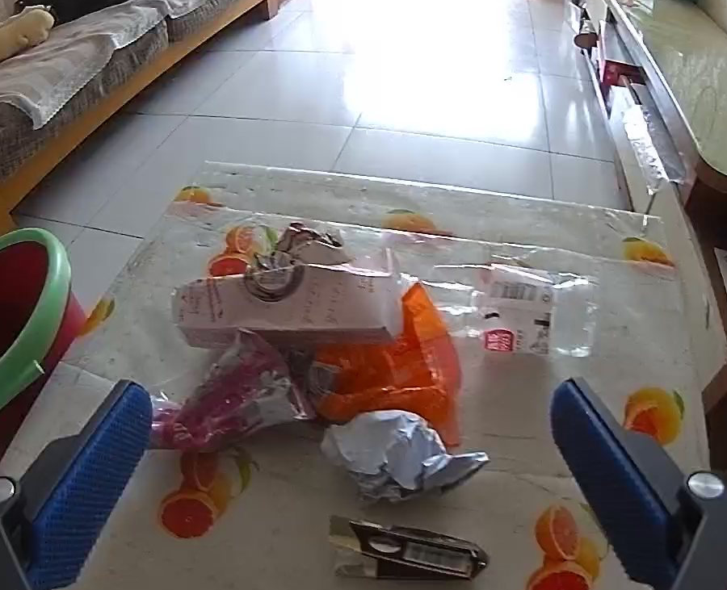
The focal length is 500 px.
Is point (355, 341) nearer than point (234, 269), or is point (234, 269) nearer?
point (355, 341)

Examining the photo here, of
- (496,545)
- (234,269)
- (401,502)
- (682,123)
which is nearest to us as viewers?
(496,545)

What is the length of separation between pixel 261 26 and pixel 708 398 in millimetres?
2367

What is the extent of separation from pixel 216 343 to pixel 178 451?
0.282 feet

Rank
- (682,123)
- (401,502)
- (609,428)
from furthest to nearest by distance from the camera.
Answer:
(682,123) → (401,502) → (609,428)

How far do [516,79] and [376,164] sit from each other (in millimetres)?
783

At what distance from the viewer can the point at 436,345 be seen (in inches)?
13.94

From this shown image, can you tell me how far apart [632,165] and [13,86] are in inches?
62.36

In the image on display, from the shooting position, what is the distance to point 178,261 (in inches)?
17.96

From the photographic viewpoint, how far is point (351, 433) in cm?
28.9

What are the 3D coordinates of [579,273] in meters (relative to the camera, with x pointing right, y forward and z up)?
(0.198, 0.426, 0.017)

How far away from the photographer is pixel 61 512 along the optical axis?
0.230 ft

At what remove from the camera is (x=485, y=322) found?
0.357m

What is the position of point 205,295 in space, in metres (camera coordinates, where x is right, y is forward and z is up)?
(-0.109, 0.332, -0.002)

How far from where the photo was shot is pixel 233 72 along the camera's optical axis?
1.775 meters

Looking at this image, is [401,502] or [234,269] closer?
[401,502]

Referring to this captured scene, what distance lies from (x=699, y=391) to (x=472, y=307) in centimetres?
21.2

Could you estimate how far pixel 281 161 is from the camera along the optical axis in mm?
1339

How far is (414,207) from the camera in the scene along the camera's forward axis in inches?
19.57

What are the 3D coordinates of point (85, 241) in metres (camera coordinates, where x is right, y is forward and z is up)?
(-0.720, 1.140, 0.124)

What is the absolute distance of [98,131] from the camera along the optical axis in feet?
5.022

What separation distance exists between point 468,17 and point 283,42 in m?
0.944

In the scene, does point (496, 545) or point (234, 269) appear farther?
point (234, 269)
